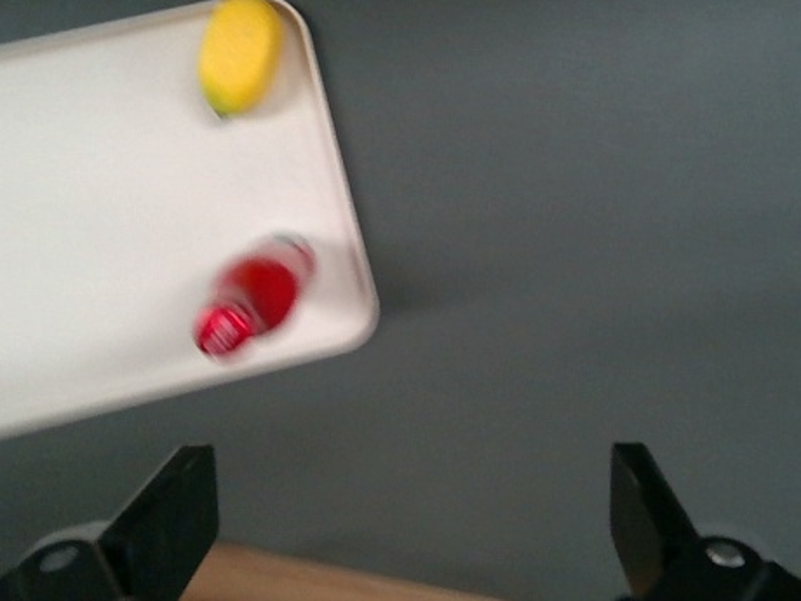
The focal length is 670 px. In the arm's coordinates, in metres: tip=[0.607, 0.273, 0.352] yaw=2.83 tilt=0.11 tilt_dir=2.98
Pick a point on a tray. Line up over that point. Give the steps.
Tray: at (40, 208)
Going straight down, the gripper lands at: (388, 244)
Error right in the image ≈ -0.251 m
Error up in the image ≈ 0.036 m
Image right, in the arm's axes = (cos(yaw), sin(yaw)) = (cos(2.83), sin(2.83)) = (-0.952, 0.307)
Image up, in the arm's axes = (-sin(yaw), cos(yaw)) = (-0.307, -0.952)
Move = error right × image right + error up × image up = -0.251 × (-0.952, 0.307) + 0.036 × (-0.307, -0.952) = (0.228, -0.111) m
Target = tip + move = (0.607, 0.273) + (0.228, -0.111) = (0.835, 0.162) m
Length of the move = √(0.228² + (-0.111)²) = 0.254 m
Lined up already (within 0.02 m)? 0.254 ≥ 0.02, so no
